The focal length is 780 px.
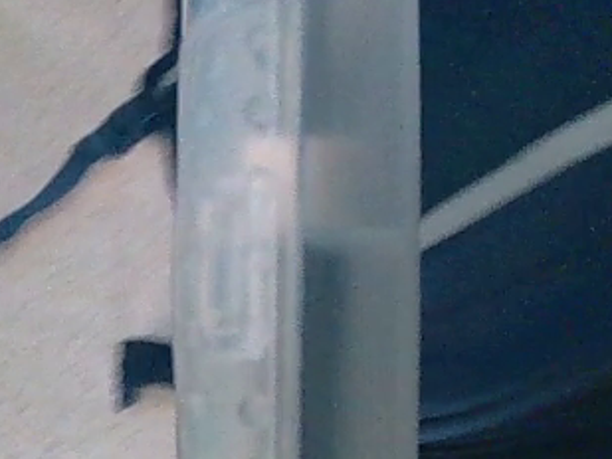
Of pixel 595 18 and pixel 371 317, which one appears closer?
pixel 371 317

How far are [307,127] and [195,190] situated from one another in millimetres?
11

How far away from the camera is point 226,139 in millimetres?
61

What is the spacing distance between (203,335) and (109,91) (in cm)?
48.4

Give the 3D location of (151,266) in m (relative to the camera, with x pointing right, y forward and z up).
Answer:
(-0.087, 0.432, -0.021)

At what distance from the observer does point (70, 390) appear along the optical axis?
1.416 feet

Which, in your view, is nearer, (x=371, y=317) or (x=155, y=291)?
(x=371, y=317)

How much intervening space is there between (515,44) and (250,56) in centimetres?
20.2

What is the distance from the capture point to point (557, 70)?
9.22 inches

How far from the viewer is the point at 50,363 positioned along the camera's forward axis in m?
0.449

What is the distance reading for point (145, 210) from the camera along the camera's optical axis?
0.453 meters

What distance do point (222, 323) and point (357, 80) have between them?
0.070 feet

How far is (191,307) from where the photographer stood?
0.061 m

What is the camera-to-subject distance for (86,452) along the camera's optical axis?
1.333 ft

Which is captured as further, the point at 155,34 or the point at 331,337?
the point at 155,34

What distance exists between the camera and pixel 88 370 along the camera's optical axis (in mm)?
429

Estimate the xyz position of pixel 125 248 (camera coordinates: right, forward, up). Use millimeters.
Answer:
(-105, 450, -11)

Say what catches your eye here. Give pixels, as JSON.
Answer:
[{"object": "clear case", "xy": [282, 254]}]
